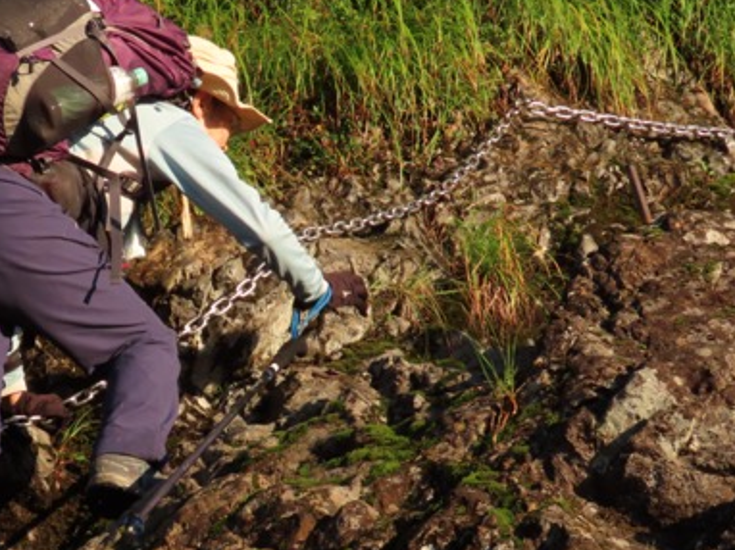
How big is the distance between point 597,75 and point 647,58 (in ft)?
1.34

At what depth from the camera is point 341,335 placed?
21.5 ft

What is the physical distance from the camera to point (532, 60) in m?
8.11

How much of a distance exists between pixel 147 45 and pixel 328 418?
1.40 metres

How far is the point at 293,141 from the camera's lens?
766cm

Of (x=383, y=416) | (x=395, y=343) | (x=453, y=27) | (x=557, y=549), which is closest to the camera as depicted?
(x=557, y=549)

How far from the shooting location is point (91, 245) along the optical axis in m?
5.61

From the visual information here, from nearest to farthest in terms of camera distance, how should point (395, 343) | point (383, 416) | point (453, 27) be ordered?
point (383, 416), point (395, 343), point (453, 27)

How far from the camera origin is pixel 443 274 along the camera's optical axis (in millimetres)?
7021

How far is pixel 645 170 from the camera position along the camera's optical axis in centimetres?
774

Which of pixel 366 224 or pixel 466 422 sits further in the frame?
pixel 366 224

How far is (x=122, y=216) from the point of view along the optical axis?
583cm

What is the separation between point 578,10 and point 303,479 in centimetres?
382

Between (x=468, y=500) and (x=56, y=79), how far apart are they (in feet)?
6.29

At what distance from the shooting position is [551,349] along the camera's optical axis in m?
5.37

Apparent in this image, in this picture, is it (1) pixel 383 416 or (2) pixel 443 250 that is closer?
(1) pixel 383 416

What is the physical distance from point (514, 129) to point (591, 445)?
3178 millimetres

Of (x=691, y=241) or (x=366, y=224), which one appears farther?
(x=366, y=224)

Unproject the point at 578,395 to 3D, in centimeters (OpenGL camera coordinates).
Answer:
(61, -35, -504)

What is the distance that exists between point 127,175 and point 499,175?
90.0 inches

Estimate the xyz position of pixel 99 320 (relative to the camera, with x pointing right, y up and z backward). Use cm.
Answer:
(-88, -15, -559)

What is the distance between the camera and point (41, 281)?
5.45 metres

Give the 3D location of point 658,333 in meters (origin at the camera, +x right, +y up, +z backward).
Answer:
(0.89, -0.18, -5.37)
